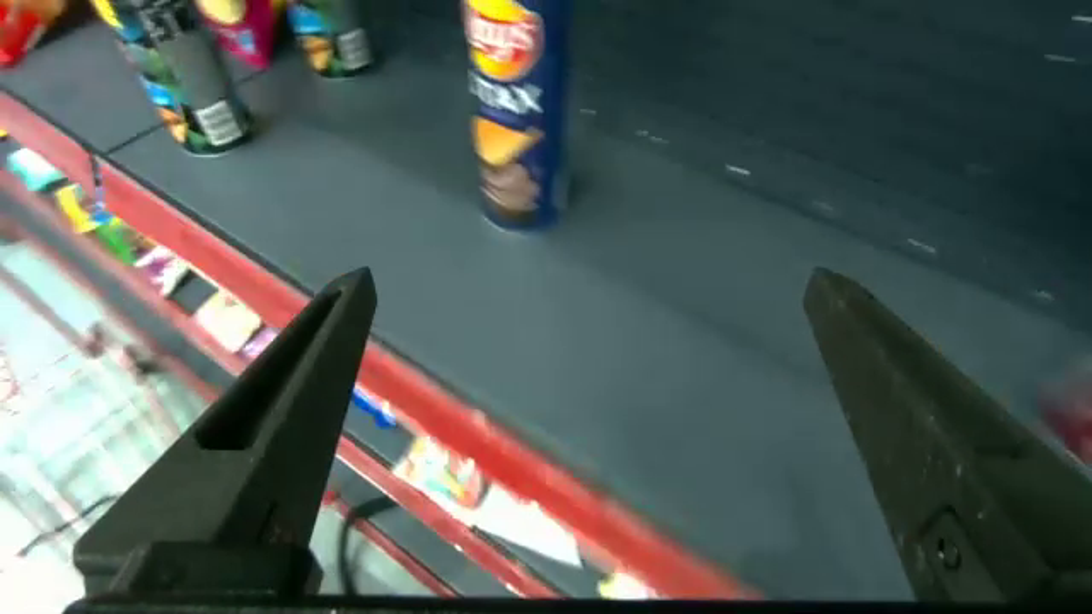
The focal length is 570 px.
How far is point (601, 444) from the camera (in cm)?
33.0
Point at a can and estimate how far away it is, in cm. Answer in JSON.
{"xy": [517, 28], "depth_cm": 28.9}
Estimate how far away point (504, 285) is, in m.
0.40
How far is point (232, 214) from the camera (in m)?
0.44
